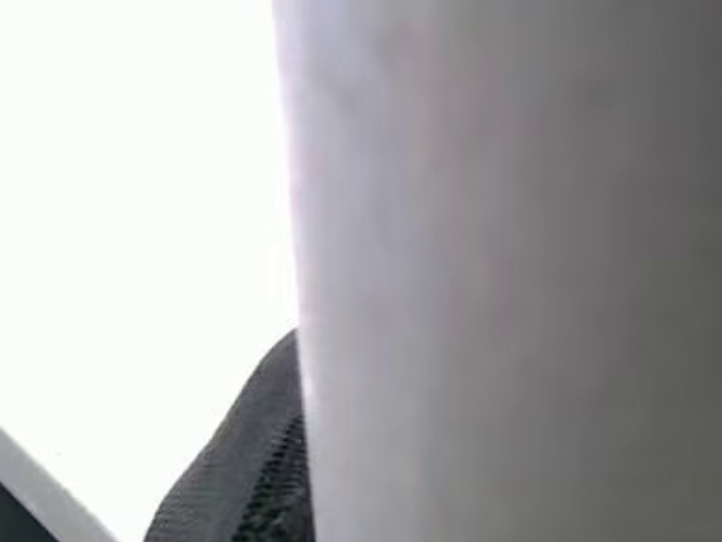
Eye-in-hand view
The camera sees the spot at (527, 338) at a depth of 4.9 cm.
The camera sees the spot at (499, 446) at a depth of 5.4 cm.
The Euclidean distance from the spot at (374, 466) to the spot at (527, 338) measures 1.9 cm.
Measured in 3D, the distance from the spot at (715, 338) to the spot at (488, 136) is 1.9 cm.
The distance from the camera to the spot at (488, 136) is 4.4 cm.
